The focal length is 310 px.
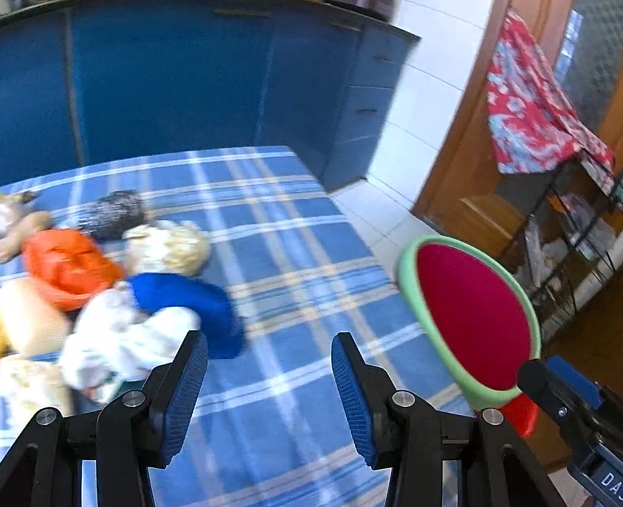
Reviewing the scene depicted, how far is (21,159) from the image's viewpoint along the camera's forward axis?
0.35 meters

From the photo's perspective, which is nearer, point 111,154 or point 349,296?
point 349,296

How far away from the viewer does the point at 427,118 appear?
1.20 metres

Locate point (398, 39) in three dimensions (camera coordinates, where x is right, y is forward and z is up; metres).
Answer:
(0.376, 0.988, 0.843)

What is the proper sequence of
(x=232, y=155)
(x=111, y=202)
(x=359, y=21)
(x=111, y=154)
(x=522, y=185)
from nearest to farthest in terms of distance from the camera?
1. (x=111, y=202)
2. (x=232, y=155)
3. (x=111, y=154)
4. (x=359, y=21)
5. (x=522, y=185)

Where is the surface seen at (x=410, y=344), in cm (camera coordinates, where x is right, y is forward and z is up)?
(8.8, 25.5, -7.9)

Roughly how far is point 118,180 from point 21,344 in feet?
0.80

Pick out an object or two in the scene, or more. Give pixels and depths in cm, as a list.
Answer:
- checked tablecloth [288,266]: 28.4 cm

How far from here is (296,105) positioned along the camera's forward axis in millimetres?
851

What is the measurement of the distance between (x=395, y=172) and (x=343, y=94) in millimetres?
564

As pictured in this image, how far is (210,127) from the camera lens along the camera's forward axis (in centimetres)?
67.3

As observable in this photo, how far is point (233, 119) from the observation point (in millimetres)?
712

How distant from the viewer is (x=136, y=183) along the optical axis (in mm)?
317

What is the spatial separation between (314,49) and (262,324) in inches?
31.92

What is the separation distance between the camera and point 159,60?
18.18 inches

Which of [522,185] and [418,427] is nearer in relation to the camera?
[418,427]

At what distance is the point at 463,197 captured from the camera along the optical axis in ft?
4.11

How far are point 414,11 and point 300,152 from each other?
847mm
